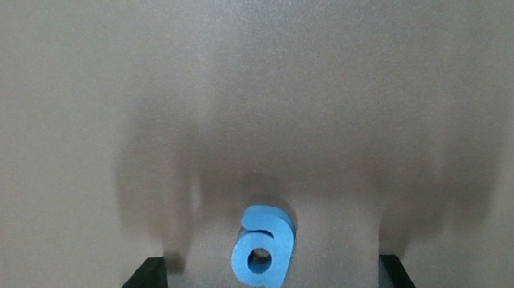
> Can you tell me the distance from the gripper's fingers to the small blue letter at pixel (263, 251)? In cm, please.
1.6 centimeters
